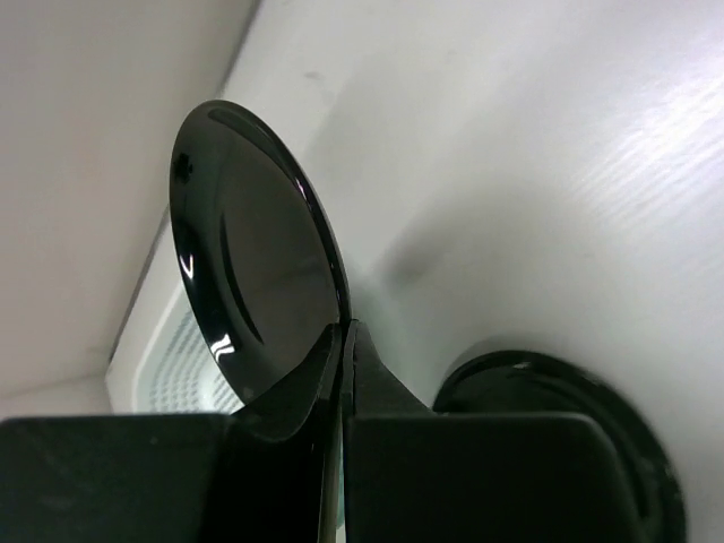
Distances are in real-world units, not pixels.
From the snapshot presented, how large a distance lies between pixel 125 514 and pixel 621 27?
280 millimetres

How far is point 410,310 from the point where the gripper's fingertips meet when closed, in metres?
0.190

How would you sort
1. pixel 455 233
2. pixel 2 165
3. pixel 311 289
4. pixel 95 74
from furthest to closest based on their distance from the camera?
pixel 2 165, pixel 95 74, pixel 455 233, pixel 311 289

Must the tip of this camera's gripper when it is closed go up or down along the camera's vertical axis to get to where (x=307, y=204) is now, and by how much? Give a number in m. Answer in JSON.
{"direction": "up", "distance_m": 0.042}

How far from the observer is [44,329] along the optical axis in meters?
0.777

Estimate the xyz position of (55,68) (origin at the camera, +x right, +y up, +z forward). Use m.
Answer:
(-0.307, 0.205, 0.440)

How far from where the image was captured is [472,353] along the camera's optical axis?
29.6 centimetres

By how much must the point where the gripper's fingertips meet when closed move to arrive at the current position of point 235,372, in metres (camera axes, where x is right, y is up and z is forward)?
(-0.060, -0.031, 0.078)

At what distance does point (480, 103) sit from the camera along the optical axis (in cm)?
28.1

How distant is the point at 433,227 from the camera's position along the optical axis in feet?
1.030

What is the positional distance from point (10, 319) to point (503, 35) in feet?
2.703

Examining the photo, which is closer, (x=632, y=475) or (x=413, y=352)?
(x=632, y=475)

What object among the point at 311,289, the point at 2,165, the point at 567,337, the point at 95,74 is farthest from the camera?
the point at 2,165

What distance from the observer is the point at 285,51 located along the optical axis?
0.422 m

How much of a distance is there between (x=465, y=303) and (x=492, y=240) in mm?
47

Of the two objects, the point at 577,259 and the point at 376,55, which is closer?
the point at 577,259

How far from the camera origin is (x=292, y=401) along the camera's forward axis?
8.2 cm

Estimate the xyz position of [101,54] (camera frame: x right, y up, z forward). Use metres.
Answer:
(-0.267, 0.223, 0.448)

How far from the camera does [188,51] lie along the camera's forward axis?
485 mm

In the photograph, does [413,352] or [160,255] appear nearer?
[413,352]

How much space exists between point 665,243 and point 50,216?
0.675 m

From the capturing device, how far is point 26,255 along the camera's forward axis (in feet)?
2.029

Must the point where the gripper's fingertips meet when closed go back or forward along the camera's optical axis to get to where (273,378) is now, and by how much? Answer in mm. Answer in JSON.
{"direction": "forward", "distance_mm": 60}

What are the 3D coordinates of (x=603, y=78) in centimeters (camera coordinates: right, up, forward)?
(12.5, 10.2, 23.0)

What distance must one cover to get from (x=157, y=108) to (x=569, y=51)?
463mm

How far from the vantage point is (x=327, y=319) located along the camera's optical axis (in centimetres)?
15.7

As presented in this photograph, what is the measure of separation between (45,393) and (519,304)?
1015 millimetres
